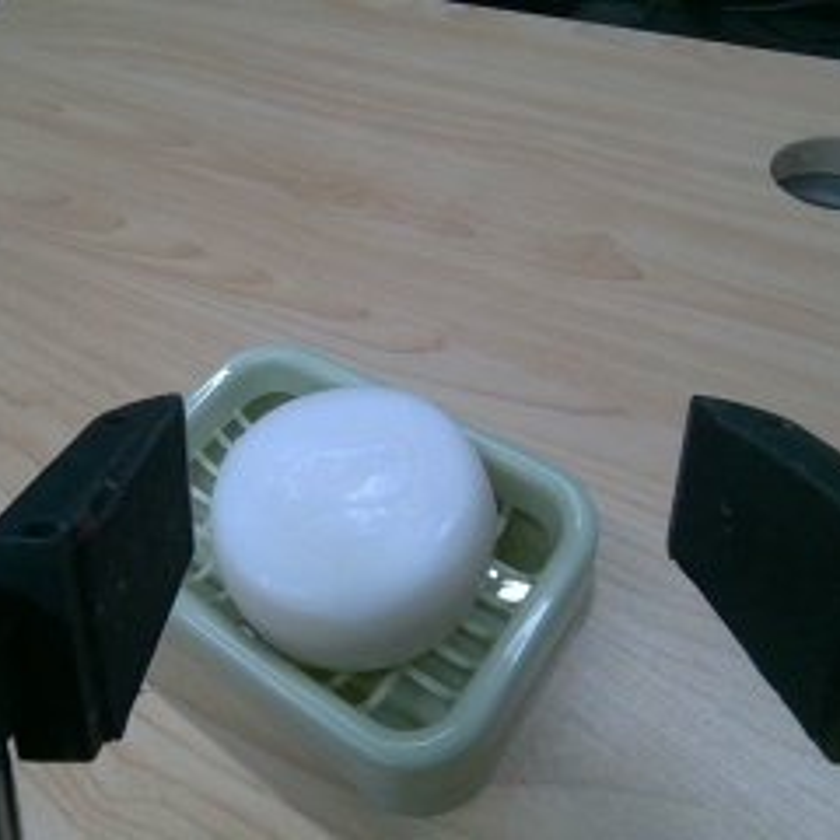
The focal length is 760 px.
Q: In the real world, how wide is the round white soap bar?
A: About 6.2 centimeters
